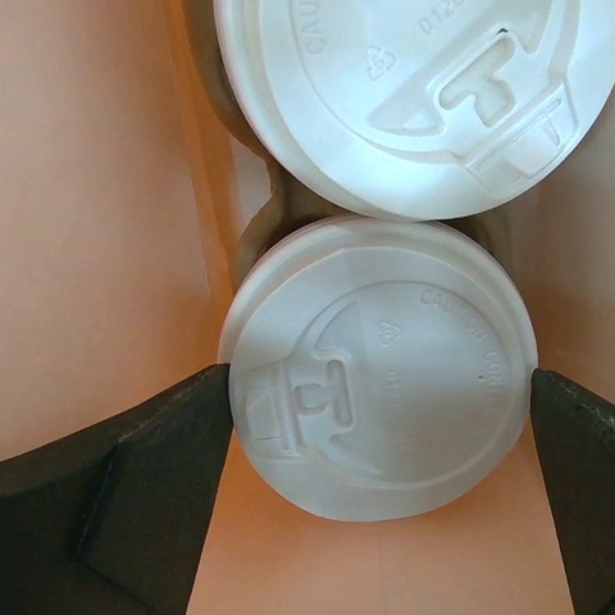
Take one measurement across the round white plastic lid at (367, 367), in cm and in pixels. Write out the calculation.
True size ≈ 8.2 cm
Opposite edges: (230, 400), (532, 329)
Apparent size = √((532 - 230)² + (400 - 329)²) = 310 px
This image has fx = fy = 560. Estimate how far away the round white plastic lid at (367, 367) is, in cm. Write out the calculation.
Distance from the camera = focal length × true size / apparent size = 560 × 8.2 / 310 = 14.8 cm
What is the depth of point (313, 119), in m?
0.12
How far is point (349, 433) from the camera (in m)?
0.15
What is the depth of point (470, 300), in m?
0.14
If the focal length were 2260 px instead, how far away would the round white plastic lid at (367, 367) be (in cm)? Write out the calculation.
Distance from the camera = focal length × true size / apparent size = 2260 × 8.2 / 310 = 59.8 cm
